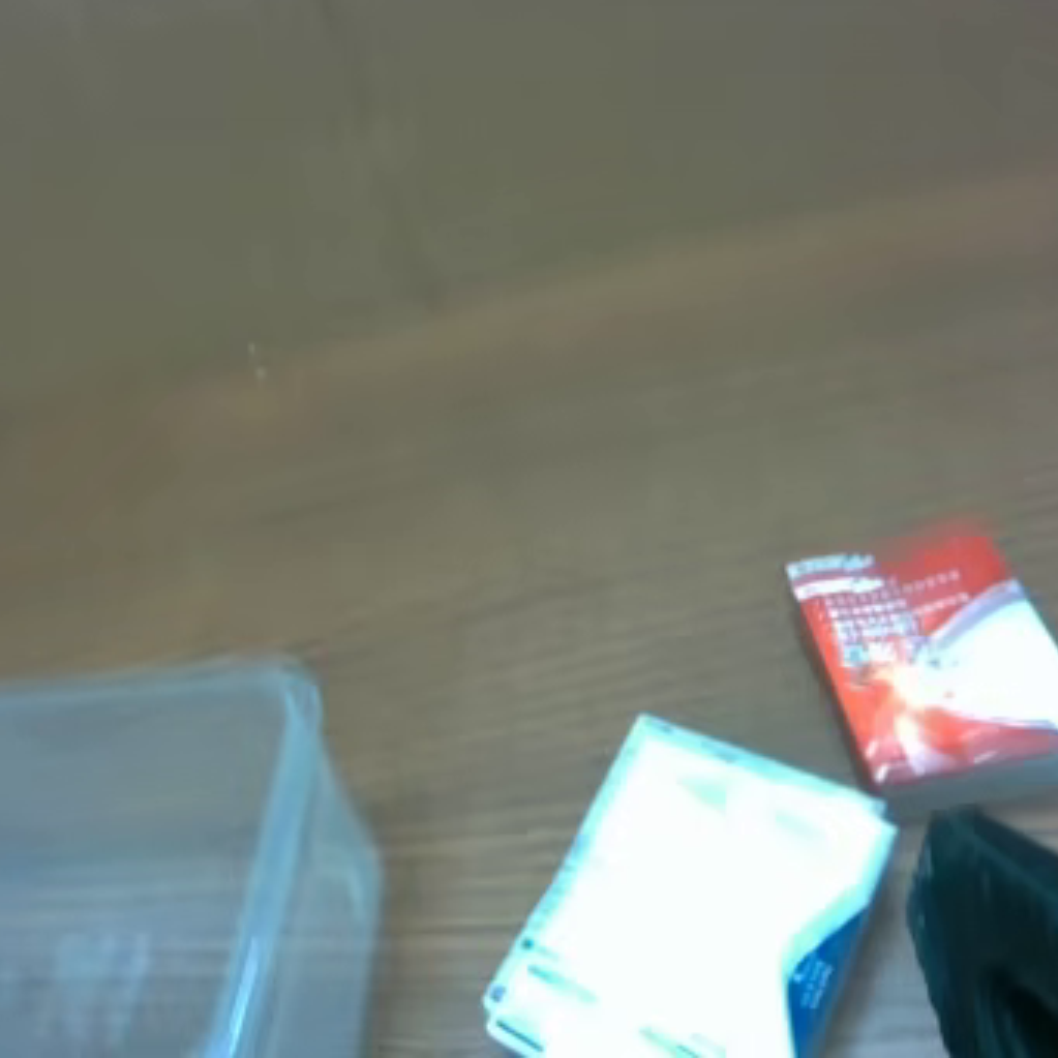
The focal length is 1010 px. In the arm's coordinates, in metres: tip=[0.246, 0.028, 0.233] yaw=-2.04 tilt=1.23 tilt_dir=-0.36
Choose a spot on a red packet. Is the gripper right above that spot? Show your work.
Red packet: pixel (969, 712)
Spot straight below the gripper: below the picture
Offset right in the picture: about 0.108 m
Offset up in the picture: about 0.132 m
Picture right, in the arm's axes = (cos(yaw), sin(yaw)) = (cos(-2.04), sin(-2.04)) = (-0.452, -0.892)
Picture up, in the arm's axes = (-sin(yaw), cos(yaw)) = (0.892, -0.452)
Move = offset right * picture right + offset up * picture up = 0.108 * (-0.452, -0.892) + 0.132 * (0.892, -0.452) = (0.069, -0.156) m
New position = tip + move = (0.246, 0.028) + (0.069, -0.156) = (0.315, -0.128) m
Length of the move = sqrt(0.069^2 + (-0.156)^2) = 0.171 m
Lined up (within 0.02 m)? 0.171 >= 0.02, so no
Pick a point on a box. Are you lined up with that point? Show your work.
Box: pixel (169, 867)
Spot straight below the gripper: below the picture
Offset right in the picture: about -0.189 m
Offset up in the picture: about 0.138 m
Picture right, in the arm's axes = (cos(yaw), sin(yaw)) = (cos(-2.04), sin(-2.04)) = (-0.452, -0.892)
Picture up, in the arm's axes = (-sin(yaw), cos(yaw)) = (0.892, -0.452)
Move = offset right * picture right + offset up * picture up = -0.189 * (-0.452, -0.892) + 0.138 * (0.892, -0.452) = (0.209, 0.106) m
New position = tip + move = (0.246, 0.028) + (0.209, 0.106) = (0.455, 0.134) m
Length of the move = sqrt(0.209^2 + 0.106^2) = 0.234 m
Lined up (within 0.02 m)? 0.234 >= 0.02, so no
